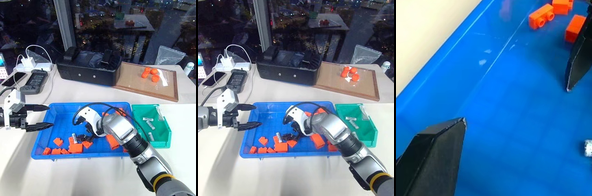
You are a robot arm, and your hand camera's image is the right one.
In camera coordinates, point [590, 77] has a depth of 9.6 inches.
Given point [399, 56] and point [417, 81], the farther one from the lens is point [399, 56].
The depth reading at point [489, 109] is 9.4 inches.
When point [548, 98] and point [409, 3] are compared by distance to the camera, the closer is point [548, 98].
